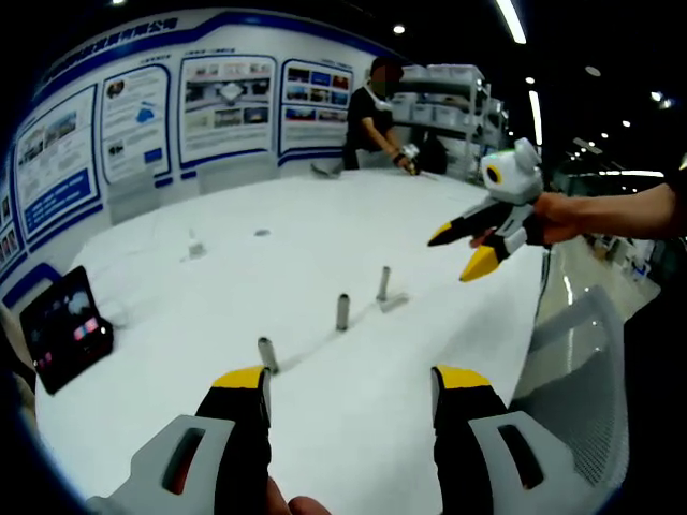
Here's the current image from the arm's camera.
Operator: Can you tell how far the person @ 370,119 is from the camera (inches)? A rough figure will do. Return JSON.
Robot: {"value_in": 51}
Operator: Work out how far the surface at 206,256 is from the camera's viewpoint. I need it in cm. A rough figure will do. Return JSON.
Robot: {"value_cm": 43}
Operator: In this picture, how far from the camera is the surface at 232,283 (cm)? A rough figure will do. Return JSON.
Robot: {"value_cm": 37}
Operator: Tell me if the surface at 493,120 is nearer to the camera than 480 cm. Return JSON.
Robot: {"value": true}
